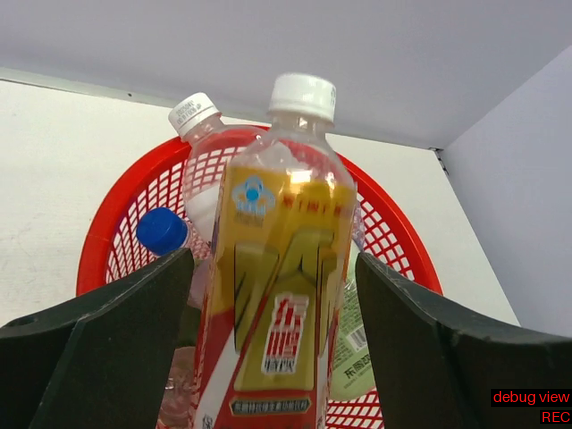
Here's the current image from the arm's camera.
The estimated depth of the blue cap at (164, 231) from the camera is 221 mm.
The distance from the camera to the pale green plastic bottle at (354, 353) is 225 mm.
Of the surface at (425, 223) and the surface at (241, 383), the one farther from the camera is the surface at (425, 223).
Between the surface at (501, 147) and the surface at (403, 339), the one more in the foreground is the surface at (403, 339).
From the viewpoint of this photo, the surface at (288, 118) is 138 mm away.
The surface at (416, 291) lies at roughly 98 mm from the camera.
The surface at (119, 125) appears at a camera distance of 483 mm.
